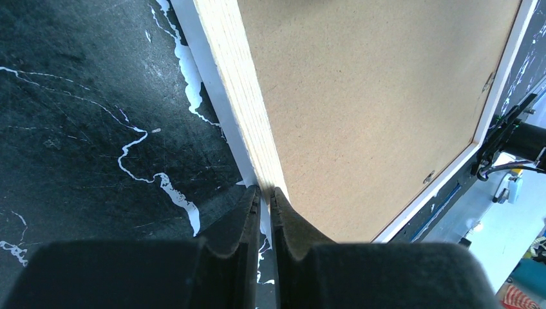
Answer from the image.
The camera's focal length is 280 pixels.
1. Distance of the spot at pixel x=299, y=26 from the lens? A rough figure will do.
5 inches
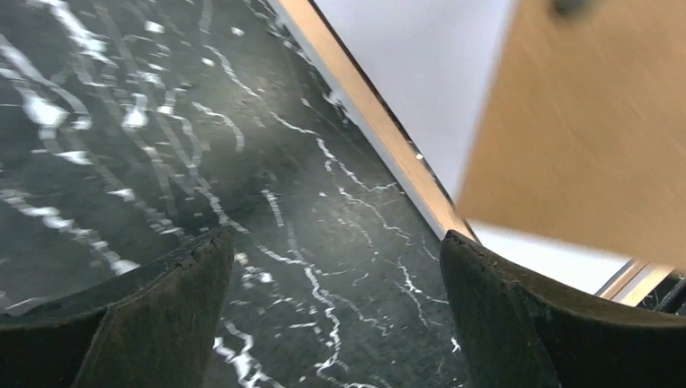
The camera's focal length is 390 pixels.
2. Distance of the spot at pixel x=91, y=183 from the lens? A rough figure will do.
9 inches
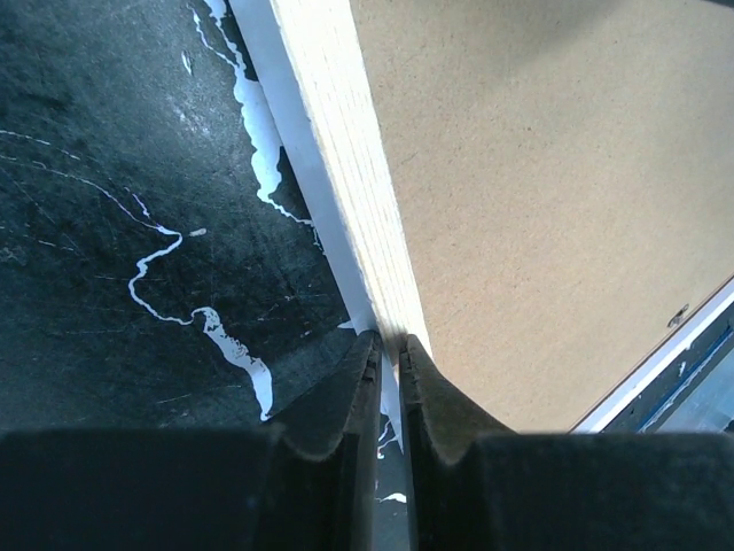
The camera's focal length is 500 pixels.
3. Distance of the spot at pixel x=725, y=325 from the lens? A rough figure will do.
18 inches
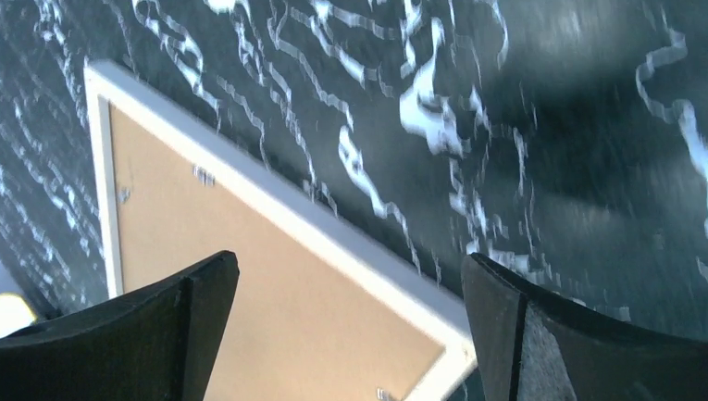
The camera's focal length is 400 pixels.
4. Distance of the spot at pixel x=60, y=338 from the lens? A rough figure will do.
3 inches
